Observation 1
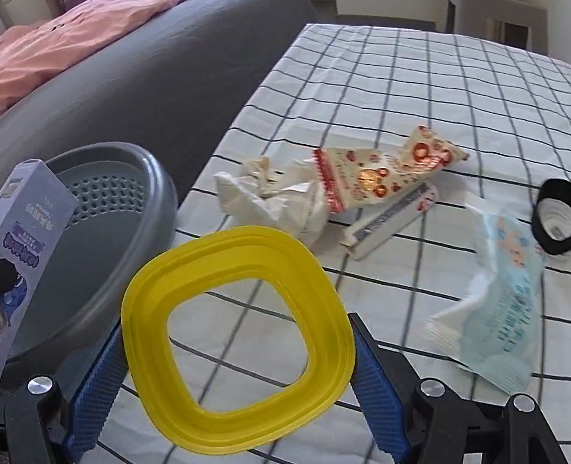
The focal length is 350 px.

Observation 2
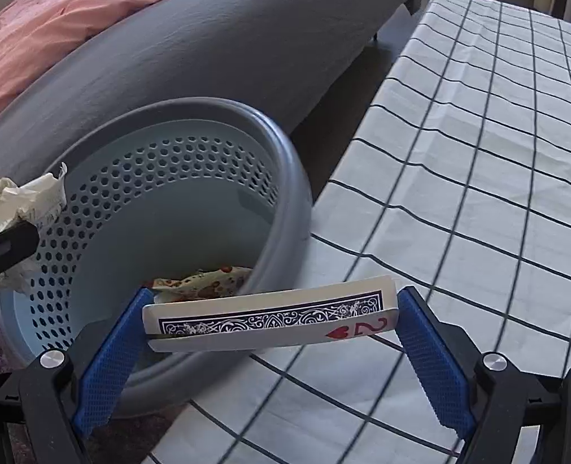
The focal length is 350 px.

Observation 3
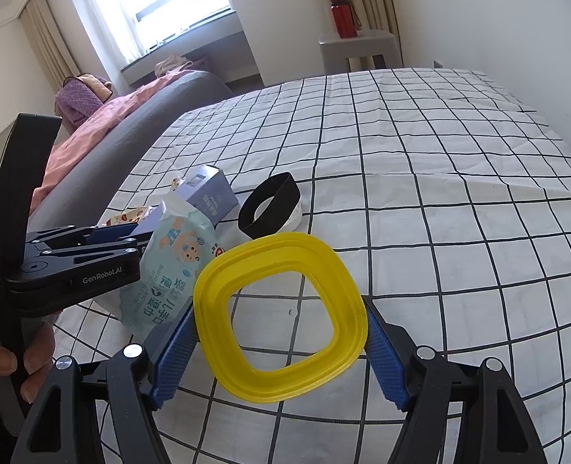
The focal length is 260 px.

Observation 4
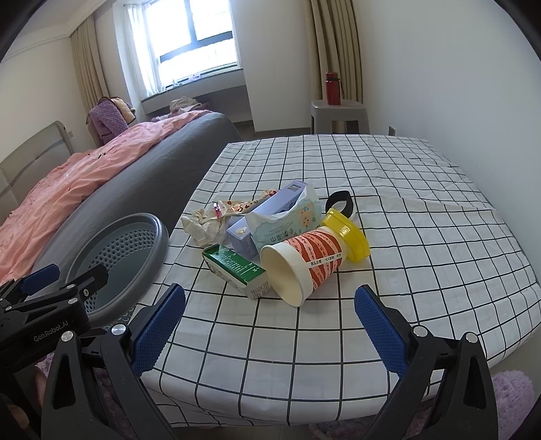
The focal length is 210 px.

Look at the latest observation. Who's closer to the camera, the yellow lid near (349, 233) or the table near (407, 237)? the yellow lid
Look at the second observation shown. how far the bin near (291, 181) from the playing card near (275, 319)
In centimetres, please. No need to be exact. 11 centimeters
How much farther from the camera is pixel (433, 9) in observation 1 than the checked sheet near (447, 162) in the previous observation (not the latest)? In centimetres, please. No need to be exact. 128 centimeters
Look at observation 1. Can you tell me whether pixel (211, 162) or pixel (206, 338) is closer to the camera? pixel (206, 338)
